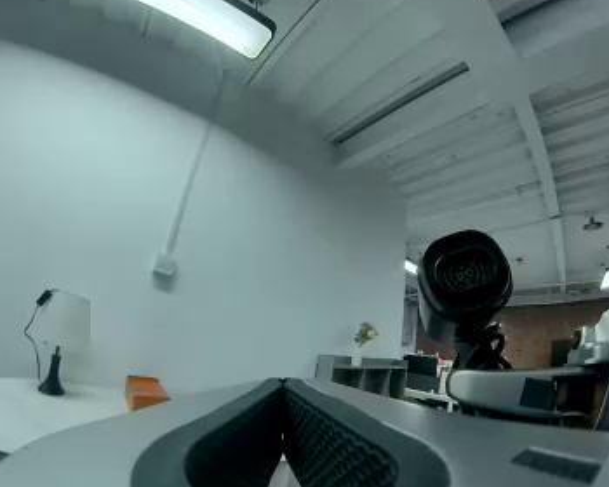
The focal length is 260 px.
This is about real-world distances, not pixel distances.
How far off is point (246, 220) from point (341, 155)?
3.168 ft

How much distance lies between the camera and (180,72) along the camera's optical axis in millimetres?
1293

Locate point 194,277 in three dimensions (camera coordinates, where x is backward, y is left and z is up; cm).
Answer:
(-117.5, 52.5, -16.2)

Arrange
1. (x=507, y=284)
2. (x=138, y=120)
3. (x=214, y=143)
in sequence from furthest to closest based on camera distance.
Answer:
1. (x=214, y=143)
2. (x=138, y=120)
3. (x=507, y=284)

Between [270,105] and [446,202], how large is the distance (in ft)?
6.587

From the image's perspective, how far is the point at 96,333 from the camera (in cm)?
86.0

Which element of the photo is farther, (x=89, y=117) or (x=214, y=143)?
(x=214, y=143)

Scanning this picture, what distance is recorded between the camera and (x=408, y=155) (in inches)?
80.14

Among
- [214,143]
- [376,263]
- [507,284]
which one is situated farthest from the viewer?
[376,263]

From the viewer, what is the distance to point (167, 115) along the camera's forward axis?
3.985ft

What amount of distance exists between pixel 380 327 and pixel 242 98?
1.939m

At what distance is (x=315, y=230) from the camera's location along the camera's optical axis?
1.720m

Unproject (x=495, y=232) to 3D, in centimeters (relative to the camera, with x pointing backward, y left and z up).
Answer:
(-296.0, -240.8, 15.2)

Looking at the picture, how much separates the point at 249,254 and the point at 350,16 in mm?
1341

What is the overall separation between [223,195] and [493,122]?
1.847 meters

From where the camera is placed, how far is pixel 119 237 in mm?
992

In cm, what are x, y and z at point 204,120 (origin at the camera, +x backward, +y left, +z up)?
(-134.6, 55.7, 70.2)

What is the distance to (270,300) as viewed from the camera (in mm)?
1415

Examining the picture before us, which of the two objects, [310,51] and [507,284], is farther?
[310,51]

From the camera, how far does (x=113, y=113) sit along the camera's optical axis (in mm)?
1037

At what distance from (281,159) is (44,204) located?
1.314 m

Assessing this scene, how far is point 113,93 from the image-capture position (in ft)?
3.424
